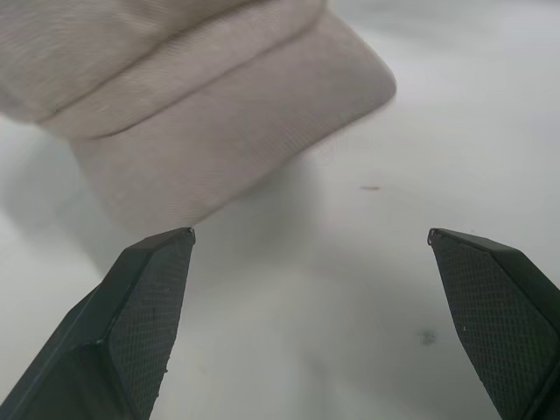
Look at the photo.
<question>Which one is farther, camera-wise: pixel <496, 291> or pixel <339, 68>?
A. pixel <496, 291> B. pixel <339, 68></question>
<answer>B</answer>
<question>What depth would a depth sensor at the camera report for pixel <530, 360>?
A. 2.5 in B. 5.3 in</question>
<answer>A</answer>
<question>I'm trying to tell which is farther from the camera, pixel <42, 15> or pixel <147, 406>.
A. pixel <147, 406> B. pixel <42, 15></question>
<answer>B</answer>
<question>If I'm looking through this camera, how far away is pixel <291, 89>?
A. 5.9 in B. 2.2 in C. 9.8 in D. 3.6 in</question>
<answer>A</answer>
<question>If I'm looking through this camera, how far away is pixel <302, 51>?
A. 6.3 in B. 9.7 in</question>
<answer>A</answer>
<question>I want to know how far pixel <339, 68> is from pixel <291, 89>.
A. 1.0 in B. 0.5 in</question>
<answer>A</answer>
